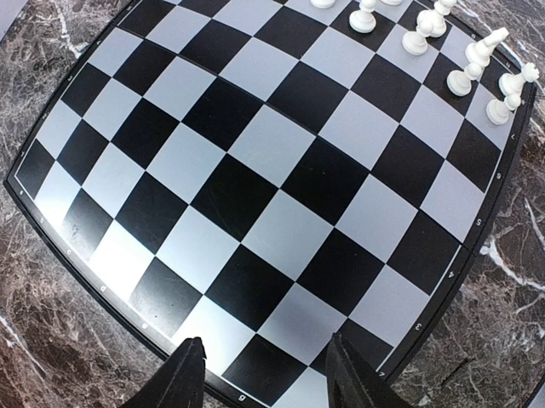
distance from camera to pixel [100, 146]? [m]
It's about 0.149 m away.

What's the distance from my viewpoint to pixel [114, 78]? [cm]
The camera is 15.3 cm from pixel [114, 78].

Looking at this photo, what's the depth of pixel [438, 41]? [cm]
It's 14.0 cm away.

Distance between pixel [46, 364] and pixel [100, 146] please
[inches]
Roughly 6.7 in in a straight line.

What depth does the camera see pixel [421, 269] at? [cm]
Around 12.9 cm.

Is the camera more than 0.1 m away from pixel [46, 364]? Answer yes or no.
yes

